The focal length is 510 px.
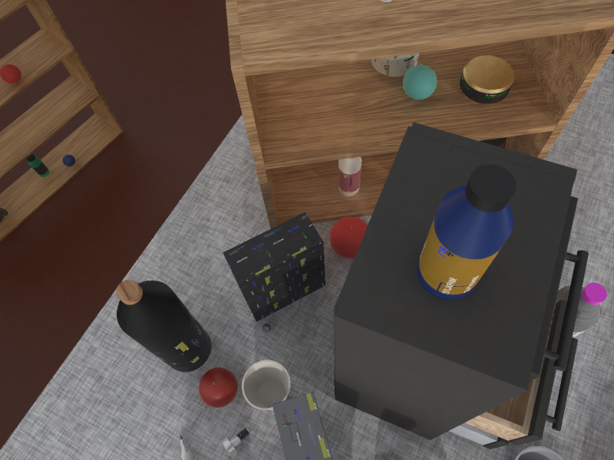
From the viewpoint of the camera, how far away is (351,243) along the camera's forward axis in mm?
959

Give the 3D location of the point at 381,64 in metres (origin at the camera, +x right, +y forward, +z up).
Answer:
(0.130, 0.896, 0.289)

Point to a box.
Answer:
[278, 265]

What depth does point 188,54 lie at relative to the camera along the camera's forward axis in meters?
2.325

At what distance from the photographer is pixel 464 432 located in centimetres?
80.7

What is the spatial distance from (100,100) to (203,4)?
81.9 centimetres

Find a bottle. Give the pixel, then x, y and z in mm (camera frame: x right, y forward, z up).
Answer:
(162,324), at (-203, 724, -133)

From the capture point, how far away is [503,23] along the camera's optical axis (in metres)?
0.665

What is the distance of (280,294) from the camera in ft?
3.000

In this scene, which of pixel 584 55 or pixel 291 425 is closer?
pixel 291 425

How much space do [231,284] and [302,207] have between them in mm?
213

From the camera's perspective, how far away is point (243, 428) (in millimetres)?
871

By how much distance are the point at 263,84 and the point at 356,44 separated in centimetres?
30.0

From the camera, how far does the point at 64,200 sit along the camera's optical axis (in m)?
2.004

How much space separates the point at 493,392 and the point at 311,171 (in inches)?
27.58

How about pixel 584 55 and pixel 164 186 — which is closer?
pixel 584 55

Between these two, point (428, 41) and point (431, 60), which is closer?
point (428, 41)

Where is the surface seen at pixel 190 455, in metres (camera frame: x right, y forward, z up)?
(-0.193, 0.856, -0.376)

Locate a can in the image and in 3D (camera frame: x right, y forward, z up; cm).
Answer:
(486, 79), at (30.1, 86.0, 25.2)

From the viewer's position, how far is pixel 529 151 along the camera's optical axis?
965 millimetres
